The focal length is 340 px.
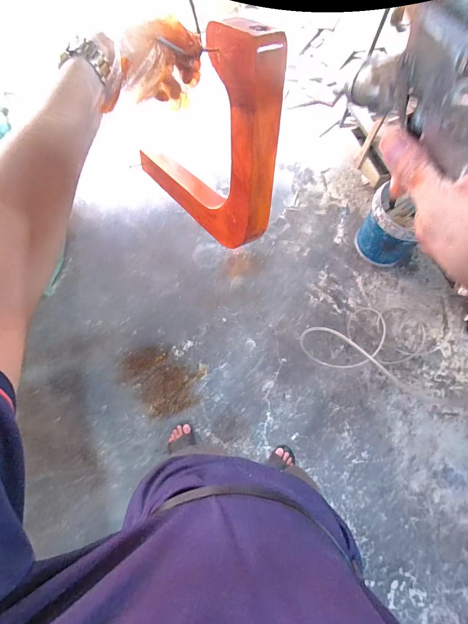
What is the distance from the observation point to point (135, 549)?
287 mm

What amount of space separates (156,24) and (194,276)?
1.21 metres

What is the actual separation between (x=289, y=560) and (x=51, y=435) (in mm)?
1268

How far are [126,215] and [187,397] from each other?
0.89 metres

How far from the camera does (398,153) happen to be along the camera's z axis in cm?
20.5

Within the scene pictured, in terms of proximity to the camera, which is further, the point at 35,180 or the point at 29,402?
the point at 29,402

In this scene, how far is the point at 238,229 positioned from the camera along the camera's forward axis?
55.0cm

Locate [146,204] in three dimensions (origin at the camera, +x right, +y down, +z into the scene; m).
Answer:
(-0.414, -0.509, 1.596)

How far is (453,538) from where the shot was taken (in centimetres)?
120.1

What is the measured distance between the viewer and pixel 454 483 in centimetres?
126.3

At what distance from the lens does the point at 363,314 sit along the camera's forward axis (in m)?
1.51

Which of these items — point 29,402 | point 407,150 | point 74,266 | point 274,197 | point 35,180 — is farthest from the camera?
point 274,197

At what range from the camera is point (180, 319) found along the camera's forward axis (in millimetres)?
1467

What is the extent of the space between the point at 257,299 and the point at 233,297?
0.11 m

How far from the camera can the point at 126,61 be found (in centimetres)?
30.5

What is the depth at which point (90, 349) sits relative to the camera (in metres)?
1.42

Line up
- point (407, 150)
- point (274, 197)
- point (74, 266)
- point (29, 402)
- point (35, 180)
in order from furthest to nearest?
point (274, 197) → point (74, 266) → point (29, 402) → point (35, 180) → point (407, 150)

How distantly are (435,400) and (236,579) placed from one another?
1.35m

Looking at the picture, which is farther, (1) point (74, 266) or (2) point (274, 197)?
(2) point (274, 197)

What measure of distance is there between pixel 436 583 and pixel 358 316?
99.2 cm

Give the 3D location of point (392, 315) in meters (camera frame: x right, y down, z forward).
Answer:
(0.697, 0.017, 1.475)

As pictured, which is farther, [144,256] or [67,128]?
[144,256]

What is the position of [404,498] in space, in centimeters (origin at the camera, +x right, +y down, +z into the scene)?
(63.1, 69.1, 124.6)
